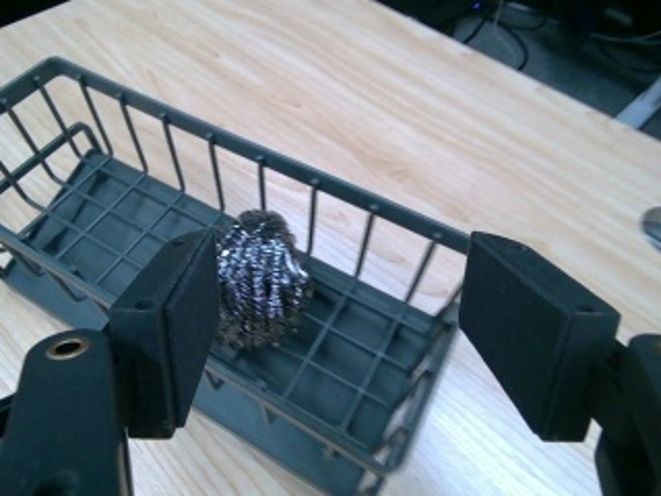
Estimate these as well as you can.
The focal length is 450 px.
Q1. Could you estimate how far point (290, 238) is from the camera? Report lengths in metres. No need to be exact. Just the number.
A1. 0.18

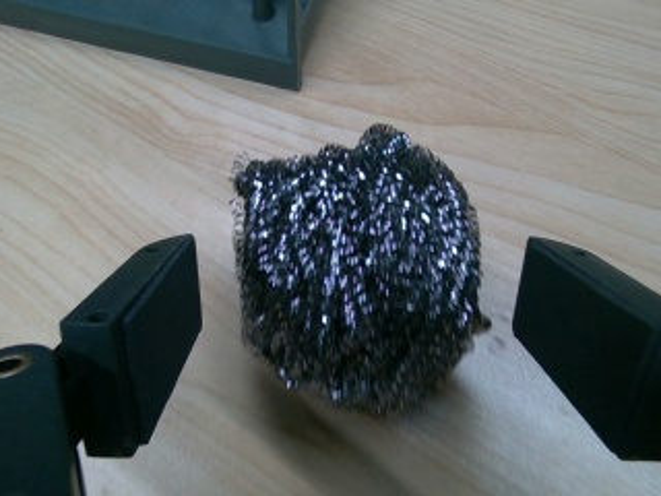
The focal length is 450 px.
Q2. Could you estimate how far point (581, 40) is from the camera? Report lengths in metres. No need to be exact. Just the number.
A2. 0.19

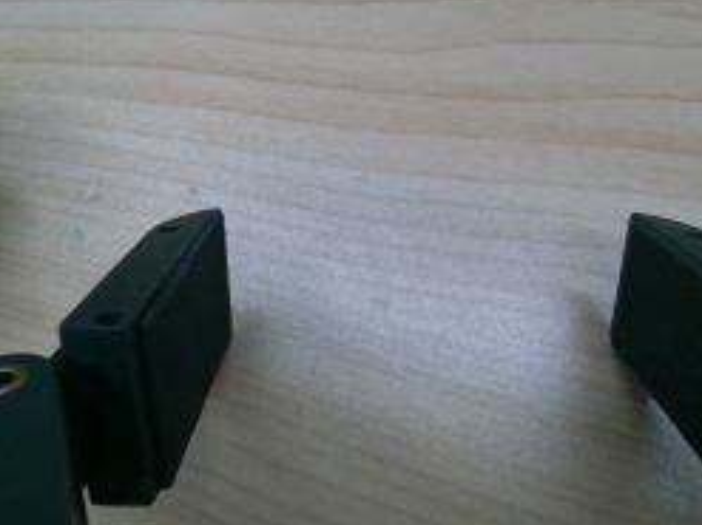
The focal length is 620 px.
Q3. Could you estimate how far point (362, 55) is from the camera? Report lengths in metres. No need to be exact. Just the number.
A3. 0.14

